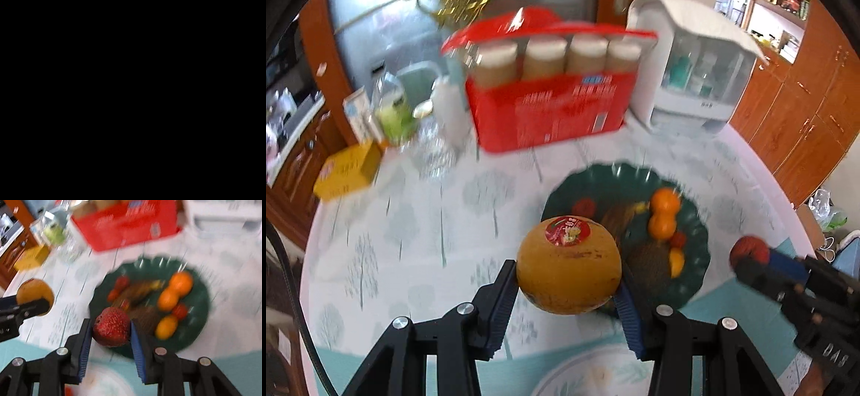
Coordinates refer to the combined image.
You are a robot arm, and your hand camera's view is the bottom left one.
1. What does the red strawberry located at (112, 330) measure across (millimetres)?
27 mm.
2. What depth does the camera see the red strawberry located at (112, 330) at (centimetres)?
10.3 cm.
